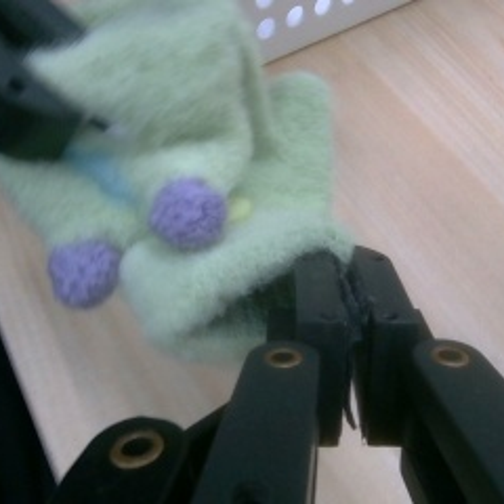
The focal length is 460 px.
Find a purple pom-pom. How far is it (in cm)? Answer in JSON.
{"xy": [85, 263], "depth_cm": 9.8}
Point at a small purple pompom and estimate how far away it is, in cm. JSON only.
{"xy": [190, 211], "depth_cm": 9.5}
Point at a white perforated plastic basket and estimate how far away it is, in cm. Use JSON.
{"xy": [290, 22], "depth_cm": 20.3}
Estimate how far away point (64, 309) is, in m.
0.166
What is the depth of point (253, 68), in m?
0.114
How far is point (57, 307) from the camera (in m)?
0.166
